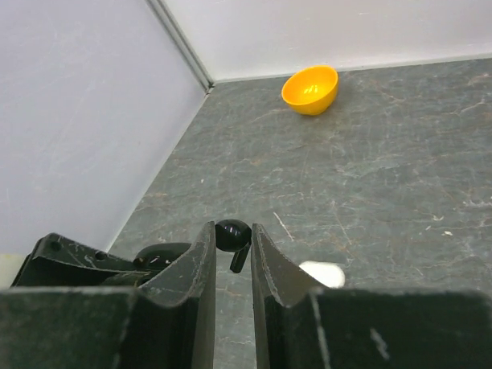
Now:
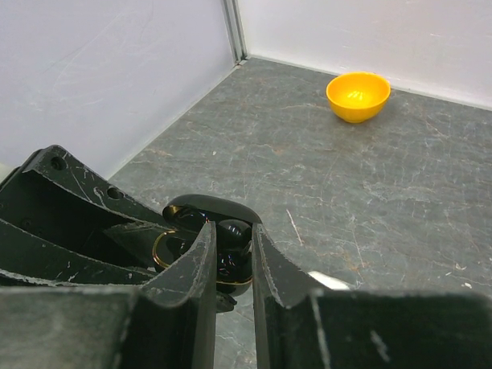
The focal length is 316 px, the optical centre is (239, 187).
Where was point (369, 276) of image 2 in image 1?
[357, 251]
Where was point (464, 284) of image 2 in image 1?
[444, 233]
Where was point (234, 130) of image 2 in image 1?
[215, 155]
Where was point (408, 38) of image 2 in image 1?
[342, 23]
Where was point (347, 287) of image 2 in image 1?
[340, 269]
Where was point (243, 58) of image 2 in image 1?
[210, 86]
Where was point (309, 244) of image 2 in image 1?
[299, 238]
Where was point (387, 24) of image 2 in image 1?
[318, 18]
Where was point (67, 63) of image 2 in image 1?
[55, 145]
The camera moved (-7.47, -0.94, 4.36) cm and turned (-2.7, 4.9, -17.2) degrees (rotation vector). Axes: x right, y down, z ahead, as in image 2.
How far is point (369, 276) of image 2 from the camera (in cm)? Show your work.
In image 1: (357, 251)
Lens distortion: small
Corrected for the turn = (357, 251) rotated by (2.7, -4.9, 17.2) degrees = (306, 261)
Parallax in x = 306 - 369 = -63 px
Pixels from centre = 306 - 239 = 67 px
Depth = (focal length · move right - pixels from centre · move ahead) / parallax = (316 · (-7.47) - 67 · 4.36) / (-63) = (-2360.52 - 292.12) / (-63) = -2652.64 / (-63) = 42.1 cm
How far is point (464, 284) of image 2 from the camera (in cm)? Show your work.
In image 1: (444, 233)
Lens distortion: small
Corrected for the turn = (444, 233) rotated by (2.7, -4.9, 17.2) degrees = (387, 268)
Parallax in x = 387 - 464 = -77 px
Pixels from centre = 387 - 239 = 148 px
Depth = (focal length · move right - pixels from centre · move ahead) / parallax = (316 · (-7.47) - 148 · 4.36) / (-77) = (-2360.52 - 645.28) / (-77) = -3005.8 / (-77) = 39.0 cm
